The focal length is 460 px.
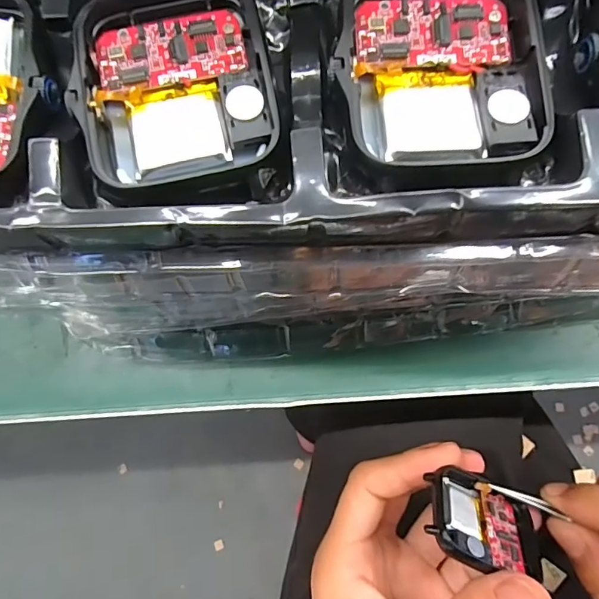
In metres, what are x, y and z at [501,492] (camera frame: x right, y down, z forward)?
(0.085, 0.081, 0.198)

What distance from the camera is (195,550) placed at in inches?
32.37

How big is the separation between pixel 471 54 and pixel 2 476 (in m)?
1.034

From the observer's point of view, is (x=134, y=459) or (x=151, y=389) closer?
(x=151, y=389)

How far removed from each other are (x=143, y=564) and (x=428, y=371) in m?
0.823

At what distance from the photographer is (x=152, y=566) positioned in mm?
813

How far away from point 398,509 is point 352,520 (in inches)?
1.52

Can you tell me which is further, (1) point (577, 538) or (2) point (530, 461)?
(2) point (530, 461)

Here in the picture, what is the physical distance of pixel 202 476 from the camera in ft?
2.787

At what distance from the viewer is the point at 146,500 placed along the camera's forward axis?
33.03 inches

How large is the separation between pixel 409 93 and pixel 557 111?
0.026 metres

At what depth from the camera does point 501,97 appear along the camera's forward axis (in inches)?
3.36

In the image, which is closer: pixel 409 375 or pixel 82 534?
pixel 409 375

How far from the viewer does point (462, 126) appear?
88 millimetres

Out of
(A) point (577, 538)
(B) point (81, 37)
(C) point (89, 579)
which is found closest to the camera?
(B) point (81, 37)

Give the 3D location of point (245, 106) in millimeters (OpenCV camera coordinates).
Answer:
(-11, -38, 88)

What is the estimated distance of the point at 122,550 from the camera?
817mm

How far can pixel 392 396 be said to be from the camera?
19.2cm

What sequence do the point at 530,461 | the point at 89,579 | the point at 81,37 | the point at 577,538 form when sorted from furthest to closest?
the point at 89,579
the point at 530,461
the point at 577,538
the point at 81,37

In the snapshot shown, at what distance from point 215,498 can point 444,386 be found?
0.756 metres

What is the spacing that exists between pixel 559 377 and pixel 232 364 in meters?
0.134

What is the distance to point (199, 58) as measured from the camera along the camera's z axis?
91mm

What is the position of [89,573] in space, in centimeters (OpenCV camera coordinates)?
(-36.8, 47.8, 80.9)
